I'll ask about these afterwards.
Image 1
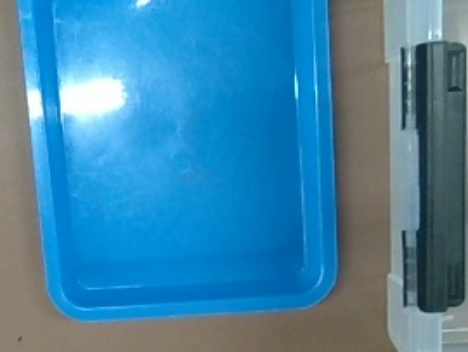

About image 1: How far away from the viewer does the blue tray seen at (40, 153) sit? Approximately 60.0 centimetres.
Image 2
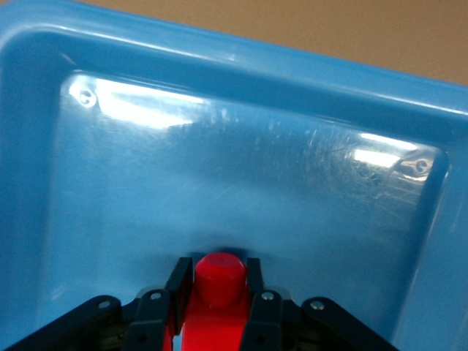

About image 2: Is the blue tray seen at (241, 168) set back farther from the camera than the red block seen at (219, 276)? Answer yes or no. yes
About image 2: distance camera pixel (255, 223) About 16.1 centimetres from the camera.
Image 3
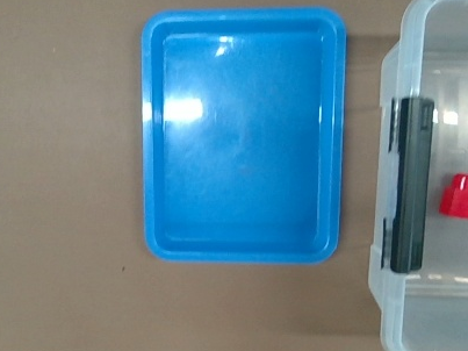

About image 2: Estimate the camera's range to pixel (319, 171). The camera is 15.6 centimetres from pixel (319, 171).
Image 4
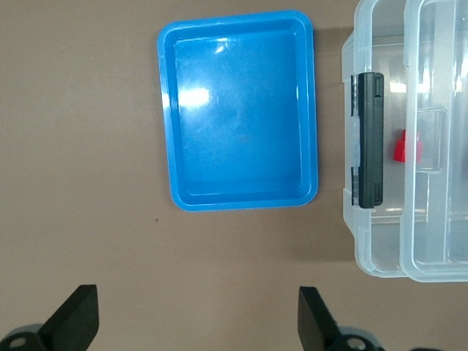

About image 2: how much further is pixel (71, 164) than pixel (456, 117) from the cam By about 2.2 centimetres.
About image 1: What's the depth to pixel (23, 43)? Looks like 59.3 centimetres.
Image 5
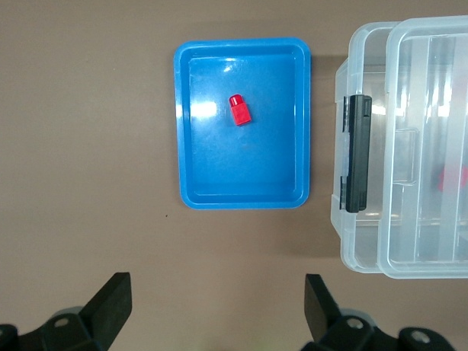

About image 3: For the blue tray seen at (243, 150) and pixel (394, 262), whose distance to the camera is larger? I'd go with the blue tray seen at (243, 150).
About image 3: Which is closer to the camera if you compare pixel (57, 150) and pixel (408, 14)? pixel (408, 14)
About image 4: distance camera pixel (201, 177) Looks like 64.5 centimetres.
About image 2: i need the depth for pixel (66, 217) Pixel (66, 217) sits about 15.8 centimetres away.
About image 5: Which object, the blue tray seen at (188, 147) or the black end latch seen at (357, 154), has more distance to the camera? That would be the blue tray.
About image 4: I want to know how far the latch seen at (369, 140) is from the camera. 44.8 centimetres from the camera.
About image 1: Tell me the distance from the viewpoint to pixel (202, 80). Roughly 62.7 centimetres from the viewpoint.
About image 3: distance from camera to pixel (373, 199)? I'd estimate 63.6 centimetres.
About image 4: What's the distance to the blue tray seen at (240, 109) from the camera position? It's 62.2 centimetres away.
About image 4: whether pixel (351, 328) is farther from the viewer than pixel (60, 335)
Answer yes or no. yes
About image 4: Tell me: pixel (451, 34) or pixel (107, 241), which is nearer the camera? Should be pixel (451, 34).
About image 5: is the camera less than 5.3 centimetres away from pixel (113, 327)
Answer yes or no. no
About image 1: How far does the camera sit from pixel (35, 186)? That's 60.4 centimetres.
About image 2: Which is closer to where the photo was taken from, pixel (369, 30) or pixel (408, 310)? Pixel (369, 30) is in front.
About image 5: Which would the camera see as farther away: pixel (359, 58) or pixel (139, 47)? Pixel (139, 47), I'd say.
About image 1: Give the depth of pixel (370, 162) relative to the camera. 64.1 centimetres.
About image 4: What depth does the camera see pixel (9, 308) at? It's about 69.7 centimetres away.
